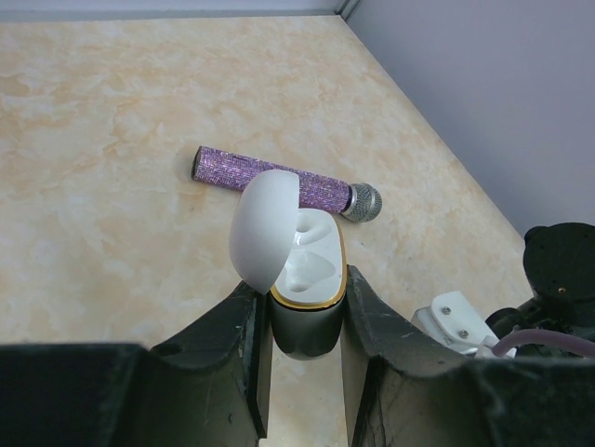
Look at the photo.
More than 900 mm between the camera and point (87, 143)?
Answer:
No
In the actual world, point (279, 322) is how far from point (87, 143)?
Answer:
359 mm
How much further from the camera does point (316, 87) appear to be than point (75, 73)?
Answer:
222 mm
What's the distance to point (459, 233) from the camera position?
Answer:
650 mm
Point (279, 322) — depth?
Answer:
115 mm
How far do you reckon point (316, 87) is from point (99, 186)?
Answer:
394 mm
